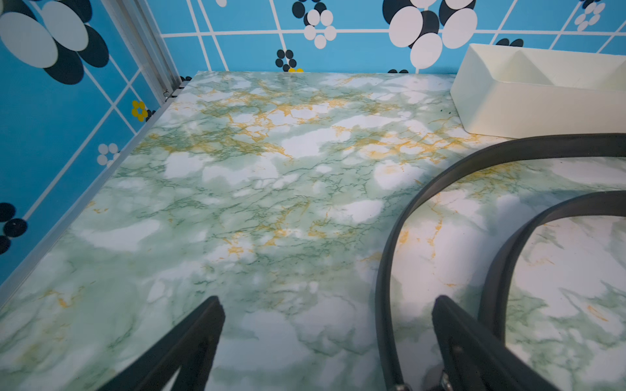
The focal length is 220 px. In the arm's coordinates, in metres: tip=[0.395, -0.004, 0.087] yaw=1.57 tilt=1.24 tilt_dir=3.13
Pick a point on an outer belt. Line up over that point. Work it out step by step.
Outer belt: pixel (383, 287)
Spot straight below the gripper: (320, 344)
Error right in the image ≈ 0.043 m
Error up in the image ≈ 0.027 m
Image right, in the arm's axes = (cos(yaw), sin(yaw)) = (cos(1.57), sin(1.57)) = (0.001, 1.000)
Image up, in the arm's axes = (-sin(yaw), cos(yaw)) = (-1.000, 0.001)
Move = error right * image right + error up * image up = 0.043 * (0.001, 1.000) + 0.027 * (-1.000, 0.001) = (-0.027, 0.043) m
Target = tip + move = (0.395, -0.004) + (-0.027, 0.043) = (0.368, 0.039) m
Distance to move = sqrt((-0.027)^2 + 0.043^2) = 0.051 m
Lined up already (within 0.02 m)? 0.051 >= 0.02, so no
